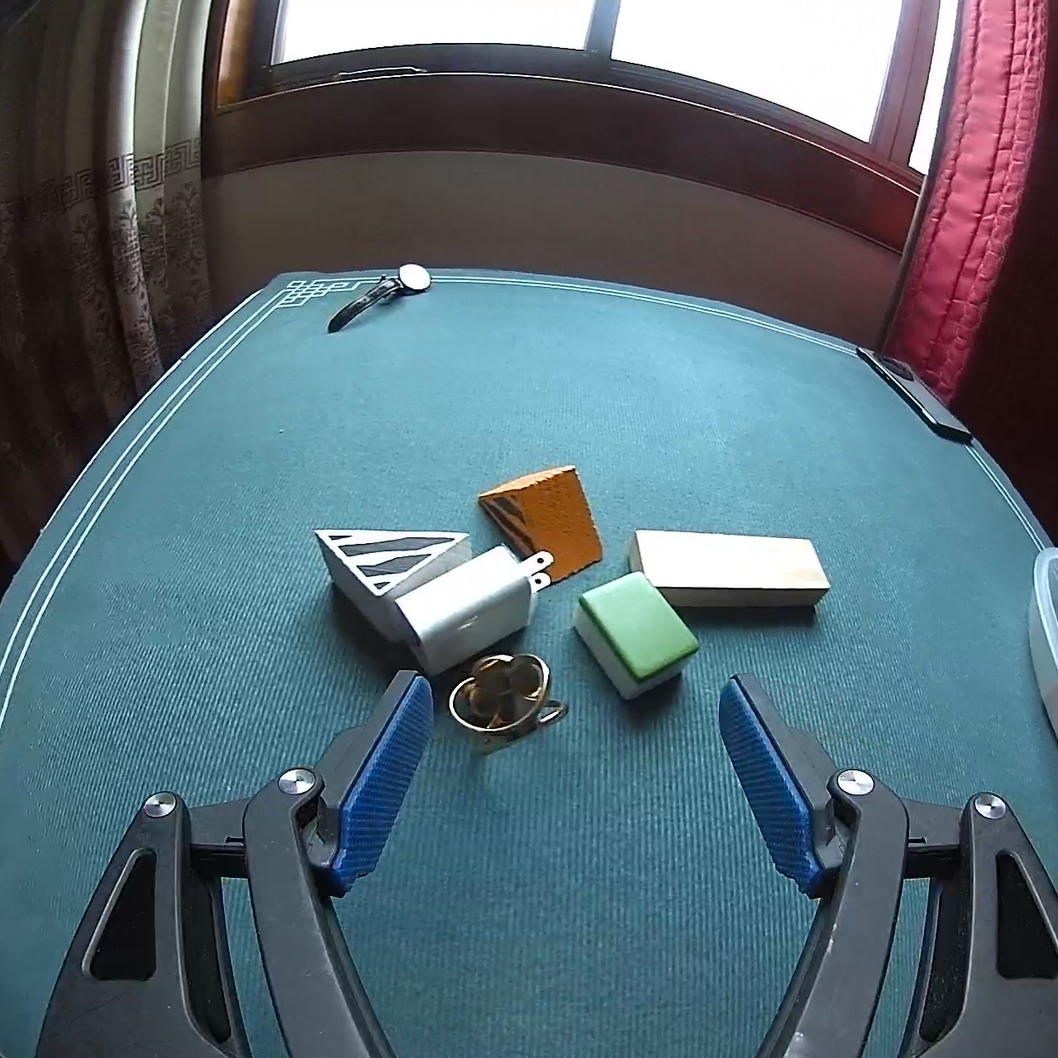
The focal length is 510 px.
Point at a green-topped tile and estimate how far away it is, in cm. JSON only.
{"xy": [636, 631], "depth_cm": 17.4}
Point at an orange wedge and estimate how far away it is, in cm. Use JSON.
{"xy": [549, 518], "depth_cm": 20.7}
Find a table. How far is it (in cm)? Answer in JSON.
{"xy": [653, 379], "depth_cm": 34.0}
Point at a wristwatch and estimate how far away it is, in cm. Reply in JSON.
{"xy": [380, 293], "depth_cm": 36.2}
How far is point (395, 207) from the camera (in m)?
0.536
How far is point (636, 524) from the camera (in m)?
0.239
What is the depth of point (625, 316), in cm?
41.3
